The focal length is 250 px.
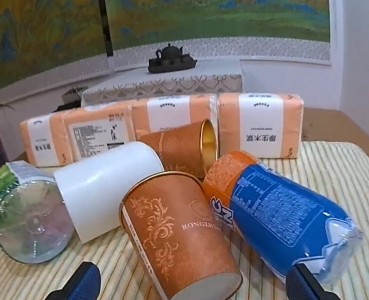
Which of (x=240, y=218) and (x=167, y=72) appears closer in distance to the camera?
(x=240, y=218)

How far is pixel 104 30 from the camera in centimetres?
159.3

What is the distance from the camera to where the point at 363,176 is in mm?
269

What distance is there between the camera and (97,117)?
1.135ft

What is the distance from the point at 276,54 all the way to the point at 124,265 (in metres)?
1.629

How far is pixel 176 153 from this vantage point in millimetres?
274

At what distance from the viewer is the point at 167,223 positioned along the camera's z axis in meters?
0.150

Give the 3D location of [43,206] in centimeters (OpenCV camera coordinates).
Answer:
(-12.2, 4.4, 18.9)

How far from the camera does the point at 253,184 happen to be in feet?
0.584

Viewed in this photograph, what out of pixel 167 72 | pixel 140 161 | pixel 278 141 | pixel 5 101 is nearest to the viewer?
pixel 140 161

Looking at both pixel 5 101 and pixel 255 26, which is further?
pixel 5 101

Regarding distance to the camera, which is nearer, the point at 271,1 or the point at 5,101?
the point at 271,1

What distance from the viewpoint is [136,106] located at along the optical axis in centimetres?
33.5

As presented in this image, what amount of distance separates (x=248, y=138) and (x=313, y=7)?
60.58 inches

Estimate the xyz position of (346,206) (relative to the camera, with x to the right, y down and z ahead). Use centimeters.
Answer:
(17.3, 5.4, 22.4)

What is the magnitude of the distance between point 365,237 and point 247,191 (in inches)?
5.25

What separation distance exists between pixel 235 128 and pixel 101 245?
8.26 inches

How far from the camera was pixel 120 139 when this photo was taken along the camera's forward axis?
1.163 ft

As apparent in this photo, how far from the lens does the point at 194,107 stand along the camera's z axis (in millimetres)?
319

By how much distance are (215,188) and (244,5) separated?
1577mm

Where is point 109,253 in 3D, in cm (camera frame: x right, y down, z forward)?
(-6.8, 9.1, 20.7)

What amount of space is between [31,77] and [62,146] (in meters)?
1.933

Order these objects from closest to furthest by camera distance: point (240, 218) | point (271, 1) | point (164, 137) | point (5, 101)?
1. point (240, 218)
2. point (164, 137)
3. point (271, 1)
4. point (5, 101)
